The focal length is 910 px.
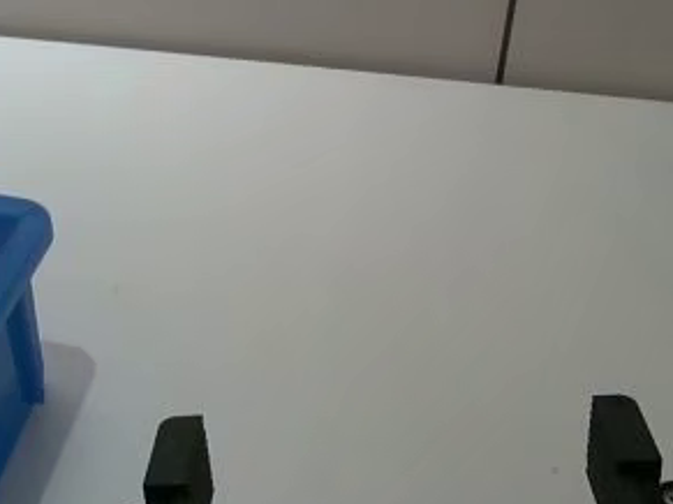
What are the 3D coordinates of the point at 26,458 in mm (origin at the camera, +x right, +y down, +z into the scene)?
(-102, 68, 310)

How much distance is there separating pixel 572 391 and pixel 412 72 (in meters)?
0.27

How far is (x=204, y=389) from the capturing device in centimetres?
33.9

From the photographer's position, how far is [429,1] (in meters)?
0.52

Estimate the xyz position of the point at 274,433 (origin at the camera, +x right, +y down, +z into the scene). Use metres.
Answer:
(-0.021, 0.063, 0.324)

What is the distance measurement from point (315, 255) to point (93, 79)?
19.7cm

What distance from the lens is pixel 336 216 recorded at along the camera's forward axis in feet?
1.40

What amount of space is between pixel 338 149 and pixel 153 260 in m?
0.12

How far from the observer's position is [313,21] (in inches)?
21.28

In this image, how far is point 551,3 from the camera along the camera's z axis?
51.8cm

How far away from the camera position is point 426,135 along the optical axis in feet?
1.60

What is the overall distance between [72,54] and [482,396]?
336 mm

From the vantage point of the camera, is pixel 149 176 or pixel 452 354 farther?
pixel 149 176

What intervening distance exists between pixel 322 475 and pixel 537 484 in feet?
0.24

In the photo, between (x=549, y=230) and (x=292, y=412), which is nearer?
(x=292, y=412)

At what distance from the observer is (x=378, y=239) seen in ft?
1.36

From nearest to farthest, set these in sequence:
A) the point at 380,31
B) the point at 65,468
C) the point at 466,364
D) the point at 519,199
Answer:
1. the point at 65,468
2. the point at 466,364
3. the point at 519,199
4. the point at 380,31

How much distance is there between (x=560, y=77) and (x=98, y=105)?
0.894ft

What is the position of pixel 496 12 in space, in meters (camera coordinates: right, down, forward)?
(0.094, -0.141, 0.525)

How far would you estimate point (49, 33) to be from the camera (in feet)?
1.84

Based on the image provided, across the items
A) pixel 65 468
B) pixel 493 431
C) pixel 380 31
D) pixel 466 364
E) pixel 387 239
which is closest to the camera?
pixel 65 468

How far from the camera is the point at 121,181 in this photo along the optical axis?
0.44m

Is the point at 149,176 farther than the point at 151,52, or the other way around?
the point at 151,52
